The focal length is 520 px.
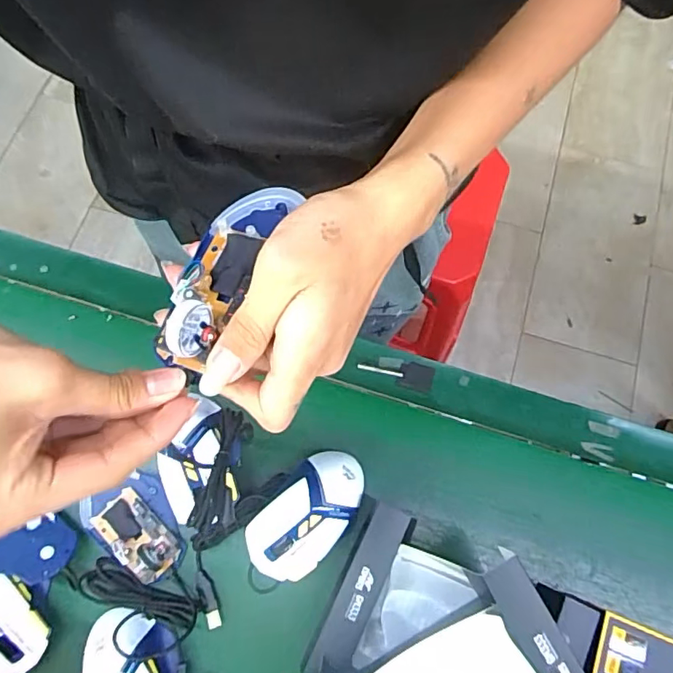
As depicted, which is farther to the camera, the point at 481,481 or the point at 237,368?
the point at 481,481

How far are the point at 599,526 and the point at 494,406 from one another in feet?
0.468

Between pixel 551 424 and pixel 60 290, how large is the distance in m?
0.520

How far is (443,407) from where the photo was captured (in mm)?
519

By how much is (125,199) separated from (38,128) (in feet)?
4.308

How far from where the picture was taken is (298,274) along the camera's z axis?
0.725 ft

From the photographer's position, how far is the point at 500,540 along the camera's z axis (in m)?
0.484

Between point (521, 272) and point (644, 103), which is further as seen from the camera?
point (644, 103)

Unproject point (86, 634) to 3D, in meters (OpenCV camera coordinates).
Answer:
(-0.217, 0.259, 0.452)

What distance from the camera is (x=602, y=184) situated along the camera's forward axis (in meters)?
1.429

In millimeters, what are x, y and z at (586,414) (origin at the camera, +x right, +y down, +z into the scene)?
(247, 77, 514)

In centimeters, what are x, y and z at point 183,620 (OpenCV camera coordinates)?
(-12.9, 23.9, 43.9)

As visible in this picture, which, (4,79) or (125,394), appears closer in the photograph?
(125,394)

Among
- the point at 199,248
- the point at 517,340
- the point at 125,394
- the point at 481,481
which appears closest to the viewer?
the point at 125,394

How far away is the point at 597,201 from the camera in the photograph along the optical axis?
4.663 feet

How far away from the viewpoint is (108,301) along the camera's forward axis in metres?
0.543

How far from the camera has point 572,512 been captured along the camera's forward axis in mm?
492

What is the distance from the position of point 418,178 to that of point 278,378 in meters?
0.116

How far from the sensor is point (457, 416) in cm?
51.8

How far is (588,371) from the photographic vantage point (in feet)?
4.162

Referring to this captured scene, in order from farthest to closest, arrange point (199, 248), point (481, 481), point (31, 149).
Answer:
point (31, 149)
point (481, 481)
point (199, 248)

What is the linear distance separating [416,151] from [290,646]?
16.07 inches

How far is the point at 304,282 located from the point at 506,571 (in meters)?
0.293
